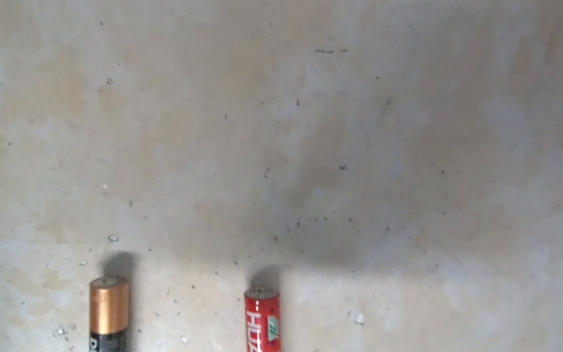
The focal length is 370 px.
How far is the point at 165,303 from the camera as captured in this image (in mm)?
138

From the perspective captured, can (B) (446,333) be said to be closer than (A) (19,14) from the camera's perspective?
No

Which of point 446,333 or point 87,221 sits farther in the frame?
point 446,333

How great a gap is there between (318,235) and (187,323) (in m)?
0.060

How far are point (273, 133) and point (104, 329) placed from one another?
0.091 m

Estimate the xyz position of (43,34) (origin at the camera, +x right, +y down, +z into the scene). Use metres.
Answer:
(-0.089, -0.049, 0.128)

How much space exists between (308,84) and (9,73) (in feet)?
0.370

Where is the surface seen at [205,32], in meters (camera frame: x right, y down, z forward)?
(-0.029, -0.050, 0.139)

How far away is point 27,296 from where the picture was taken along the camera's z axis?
128 millimetres

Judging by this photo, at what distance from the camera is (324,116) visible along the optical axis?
0.149 metres

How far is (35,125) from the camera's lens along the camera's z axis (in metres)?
0.128

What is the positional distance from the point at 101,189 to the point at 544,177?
0.170m

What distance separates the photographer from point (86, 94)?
0.431 ft

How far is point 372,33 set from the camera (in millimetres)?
151

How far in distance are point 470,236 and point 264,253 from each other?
8.0 centimetres

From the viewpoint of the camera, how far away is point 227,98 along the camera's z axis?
14.1 centimetres

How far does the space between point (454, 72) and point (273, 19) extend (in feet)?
0.232

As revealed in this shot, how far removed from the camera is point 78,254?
0.432 ft

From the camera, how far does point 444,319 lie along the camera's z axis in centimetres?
15.9

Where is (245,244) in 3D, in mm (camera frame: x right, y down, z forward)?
(-14, 25, 144)

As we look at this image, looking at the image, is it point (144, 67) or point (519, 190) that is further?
point (519, 190)
